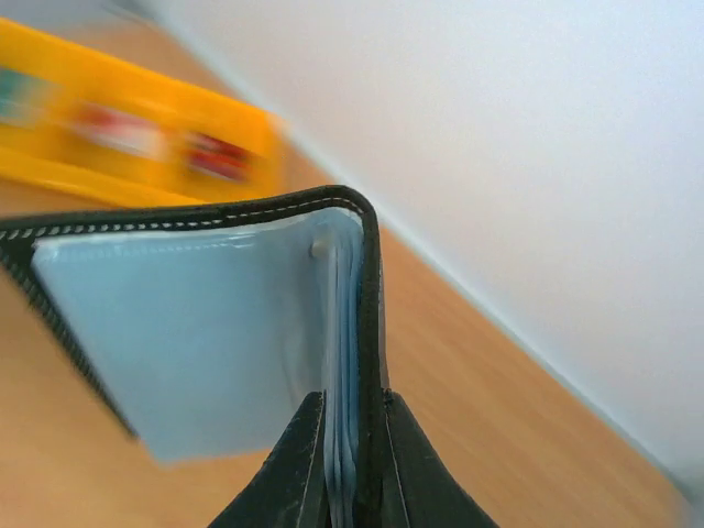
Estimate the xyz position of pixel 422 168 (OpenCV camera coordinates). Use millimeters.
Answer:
(102, -127, 599)

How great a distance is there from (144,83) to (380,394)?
1.840 ft

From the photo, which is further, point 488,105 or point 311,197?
point 488,105

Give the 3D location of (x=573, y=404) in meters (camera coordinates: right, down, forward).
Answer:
(0.340, 0.217, 0.649)

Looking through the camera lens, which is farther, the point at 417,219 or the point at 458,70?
the point at 417,219

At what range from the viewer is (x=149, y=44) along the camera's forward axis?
670mm

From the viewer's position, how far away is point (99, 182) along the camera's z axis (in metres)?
0.448

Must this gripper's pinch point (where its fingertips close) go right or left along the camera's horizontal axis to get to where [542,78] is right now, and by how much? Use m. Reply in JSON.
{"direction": "right", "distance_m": 0.210}

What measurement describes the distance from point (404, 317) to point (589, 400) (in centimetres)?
34.1

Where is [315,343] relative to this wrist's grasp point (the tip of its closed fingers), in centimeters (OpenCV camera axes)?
(-1.1, -0.9, 3.3)

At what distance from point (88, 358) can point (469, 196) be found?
1.752ft

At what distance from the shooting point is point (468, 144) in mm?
548

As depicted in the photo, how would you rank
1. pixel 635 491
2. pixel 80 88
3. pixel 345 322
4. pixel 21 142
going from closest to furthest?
pixel 345 322
pixel 21 142
pixel 80 88
pixel 635 491

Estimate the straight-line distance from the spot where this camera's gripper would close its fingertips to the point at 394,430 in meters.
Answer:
0.025

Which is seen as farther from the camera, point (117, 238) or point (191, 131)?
point (191, 131)

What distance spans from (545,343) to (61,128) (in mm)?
715

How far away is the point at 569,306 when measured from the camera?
0.604 metres

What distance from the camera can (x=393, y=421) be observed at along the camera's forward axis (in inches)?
2.95

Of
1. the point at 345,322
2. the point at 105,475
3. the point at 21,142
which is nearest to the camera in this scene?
the point at 345,322

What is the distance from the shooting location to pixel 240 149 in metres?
0.591

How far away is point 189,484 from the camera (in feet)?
1.235

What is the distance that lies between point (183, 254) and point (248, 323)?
2.8 centimetres

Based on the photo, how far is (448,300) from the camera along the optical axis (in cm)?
65.1

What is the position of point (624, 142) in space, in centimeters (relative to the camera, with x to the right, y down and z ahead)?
(29.7, -12.8, 46.1)

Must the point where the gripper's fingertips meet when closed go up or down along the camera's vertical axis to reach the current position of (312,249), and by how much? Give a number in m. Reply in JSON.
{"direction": "up", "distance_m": 0.037}

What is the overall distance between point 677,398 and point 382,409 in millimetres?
711

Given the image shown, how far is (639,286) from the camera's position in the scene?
1.770ft
